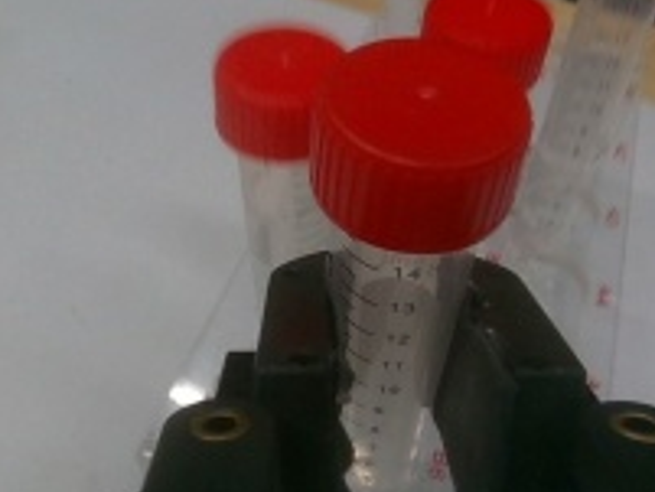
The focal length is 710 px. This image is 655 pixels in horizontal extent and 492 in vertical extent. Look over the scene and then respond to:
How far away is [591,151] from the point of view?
176 mm

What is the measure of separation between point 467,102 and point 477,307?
1.42 inches

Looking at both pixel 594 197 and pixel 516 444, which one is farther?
pixel 594 197

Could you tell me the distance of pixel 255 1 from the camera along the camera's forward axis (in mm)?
349

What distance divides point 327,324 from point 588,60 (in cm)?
10.8

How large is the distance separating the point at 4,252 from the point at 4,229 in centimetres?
1.1

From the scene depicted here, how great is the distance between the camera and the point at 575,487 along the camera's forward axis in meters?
0.073

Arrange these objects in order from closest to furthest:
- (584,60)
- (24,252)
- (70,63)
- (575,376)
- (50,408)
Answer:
1. (575,376)
2. (584,60)
3. (50,408)
4. (24,252)
5. (70,63)

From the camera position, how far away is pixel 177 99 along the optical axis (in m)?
0.300

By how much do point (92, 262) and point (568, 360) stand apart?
0.649ft

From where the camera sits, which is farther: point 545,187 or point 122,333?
point 122,333

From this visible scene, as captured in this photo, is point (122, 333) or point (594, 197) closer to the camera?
point (594, 197)

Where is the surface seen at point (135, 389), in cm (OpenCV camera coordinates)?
(-5.8, 4.3, 21.0)

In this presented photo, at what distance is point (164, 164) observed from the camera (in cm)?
27.4

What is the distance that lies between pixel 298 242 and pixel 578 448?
0.048m

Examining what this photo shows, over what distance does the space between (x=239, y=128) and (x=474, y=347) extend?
46mm

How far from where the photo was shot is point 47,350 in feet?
0.715

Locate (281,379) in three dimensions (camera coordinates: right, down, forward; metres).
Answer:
(-0.005, 0.014, 0.073)

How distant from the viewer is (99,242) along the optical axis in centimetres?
24.8

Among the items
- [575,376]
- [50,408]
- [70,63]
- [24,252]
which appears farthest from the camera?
[70,63]

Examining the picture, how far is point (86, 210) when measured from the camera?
257 mm

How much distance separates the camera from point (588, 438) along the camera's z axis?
6.8 cm

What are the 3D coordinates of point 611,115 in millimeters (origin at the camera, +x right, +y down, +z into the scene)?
(67, -31, 169)
